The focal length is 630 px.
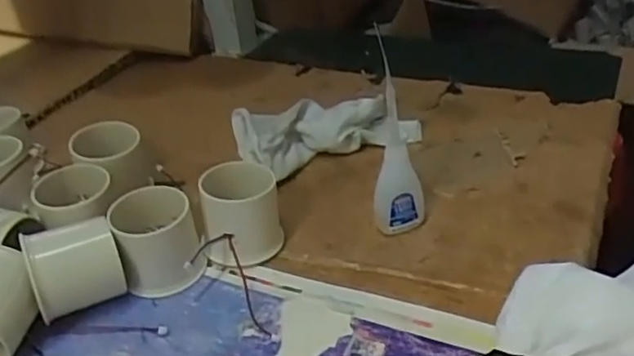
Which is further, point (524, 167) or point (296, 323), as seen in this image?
point (524, 167)

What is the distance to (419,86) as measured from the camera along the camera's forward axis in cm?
61.2

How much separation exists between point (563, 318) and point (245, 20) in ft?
1.848

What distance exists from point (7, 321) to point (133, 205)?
0.336ft

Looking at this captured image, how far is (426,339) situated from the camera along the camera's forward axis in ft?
1.156

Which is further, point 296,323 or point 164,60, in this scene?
point 164,60

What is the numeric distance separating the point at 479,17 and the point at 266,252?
3.006 feet

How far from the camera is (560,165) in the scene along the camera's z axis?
1.569 feet

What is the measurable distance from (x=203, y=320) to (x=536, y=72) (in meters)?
0.403

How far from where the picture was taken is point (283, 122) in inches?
20.15

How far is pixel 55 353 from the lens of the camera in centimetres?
36.5

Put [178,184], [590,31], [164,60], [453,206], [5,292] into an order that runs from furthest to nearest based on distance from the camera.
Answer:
[590,31]
[164,60]
[178,184]
[453,206]
[5,292]

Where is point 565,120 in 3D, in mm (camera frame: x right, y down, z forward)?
(214, -50, 541)

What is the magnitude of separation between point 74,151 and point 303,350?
0.757 ft

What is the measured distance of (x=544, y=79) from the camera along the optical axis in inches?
23.49

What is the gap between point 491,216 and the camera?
0.435 meters

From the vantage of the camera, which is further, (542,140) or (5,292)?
(542,140)

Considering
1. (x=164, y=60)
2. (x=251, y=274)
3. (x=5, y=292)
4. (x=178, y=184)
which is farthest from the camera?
(x=164, y=60)

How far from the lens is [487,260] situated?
401 millimetres

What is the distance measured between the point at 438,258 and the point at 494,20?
35.98 inches

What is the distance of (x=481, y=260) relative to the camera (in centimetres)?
40.2

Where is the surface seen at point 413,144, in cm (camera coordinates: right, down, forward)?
(8.1, -2.8, 52.7)

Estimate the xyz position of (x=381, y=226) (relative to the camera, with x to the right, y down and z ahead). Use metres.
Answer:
(0.045, 0.033, 0.430)
